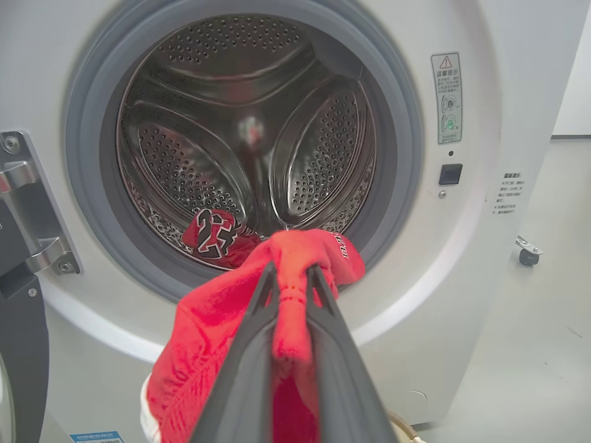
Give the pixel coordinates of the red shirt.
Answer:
(201, 344)

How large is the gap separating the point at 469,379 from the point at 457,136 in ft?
1.744

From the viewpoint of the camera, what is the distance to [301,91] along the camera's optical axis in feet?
1.701

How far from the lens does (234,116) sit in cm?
55.5

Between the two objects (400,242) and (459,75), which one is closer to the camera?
(459,75)

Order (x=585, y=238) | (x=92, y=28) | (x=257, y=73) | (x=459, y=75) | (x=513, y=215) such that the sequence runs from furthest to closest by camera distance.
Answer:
(x=585, y=238)
(x=257, y=73)
(x=513, y=215)
(x=459, y=75)
(x=92, y=28)

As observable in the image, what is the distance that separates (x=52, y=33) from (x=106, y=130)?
0.242 ft

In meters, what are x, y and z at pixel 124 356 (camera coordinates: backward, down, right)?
(-0.312, 0.144, -0.181)

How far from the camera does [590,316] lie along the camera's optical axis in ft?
2.428

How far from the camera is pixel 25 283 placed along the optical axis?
0.733 ft

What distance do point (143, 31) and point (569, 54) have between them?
1.117 feet

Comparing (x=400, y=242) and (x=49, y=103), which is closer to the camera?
(x=49, y=103)

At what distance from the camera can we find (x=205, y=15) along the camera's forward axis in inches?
8.39

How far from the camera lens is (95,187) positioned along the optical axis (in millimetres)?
248

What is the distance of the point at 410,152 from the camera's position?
0.273m

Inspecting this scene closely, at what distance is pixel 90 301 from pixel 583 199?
1904mm

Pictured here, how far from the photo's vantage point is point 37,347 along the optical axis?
23.0 cm

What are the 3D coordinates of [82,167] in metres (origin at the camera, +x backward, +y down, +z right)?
(-0.238, -0.044, -0.175)
